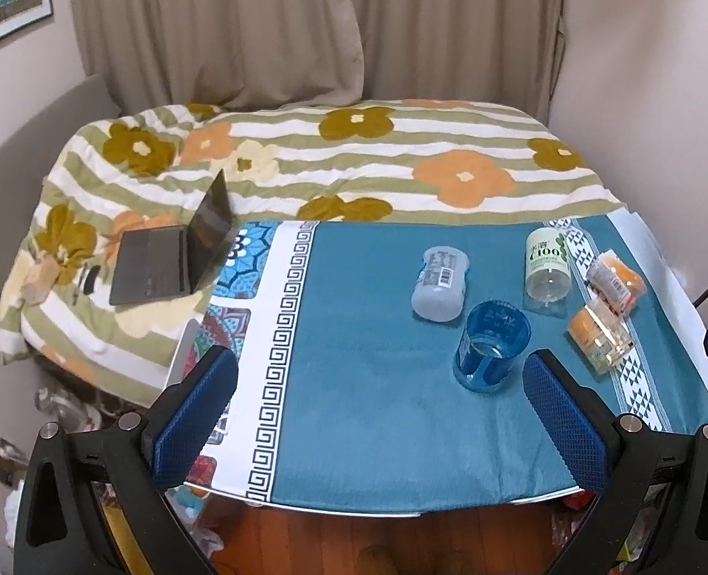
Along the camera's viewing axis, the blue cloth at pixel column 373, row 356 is 0.385 meters out.
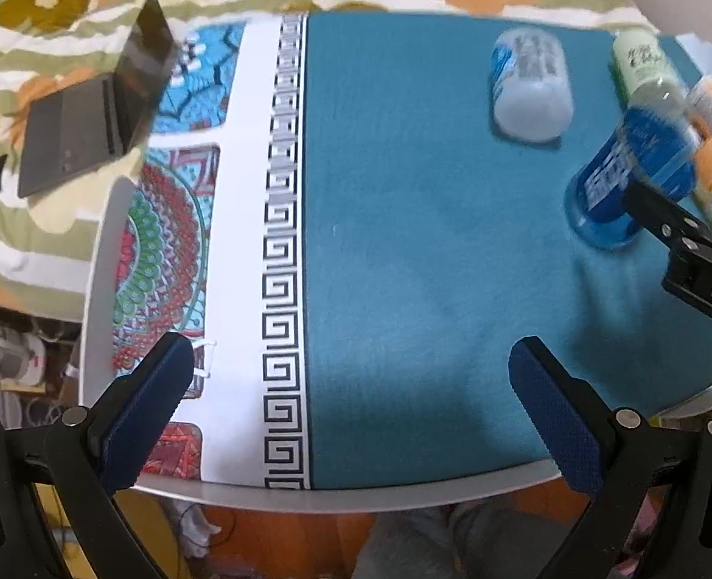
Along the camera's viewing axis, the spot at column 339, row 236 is 0.236 meters out.
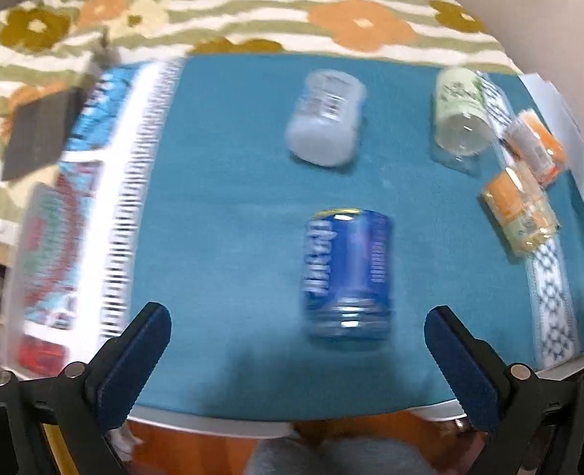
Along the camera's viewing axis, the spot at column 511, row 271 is 0.247 meters out.
